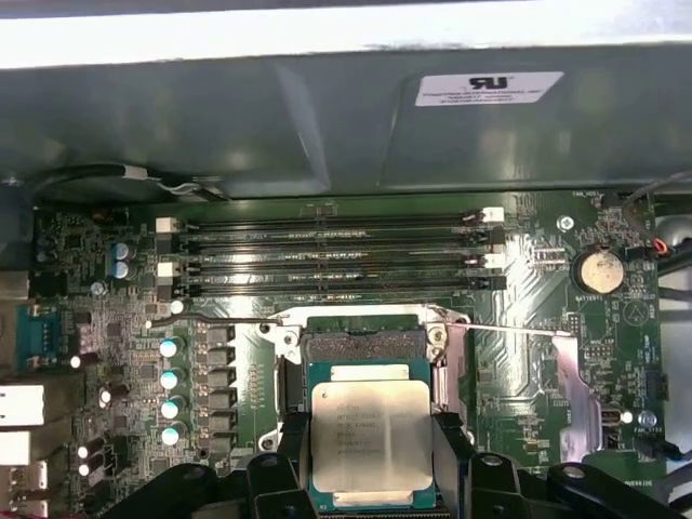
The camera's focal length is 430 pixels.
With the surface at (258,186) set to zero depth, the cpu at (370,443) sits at -5.1 centimeters.
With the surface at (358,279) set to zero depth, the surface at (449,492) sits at -8.1 centimeters.
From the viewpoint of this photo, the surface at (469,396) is 20.4 centimeters away.
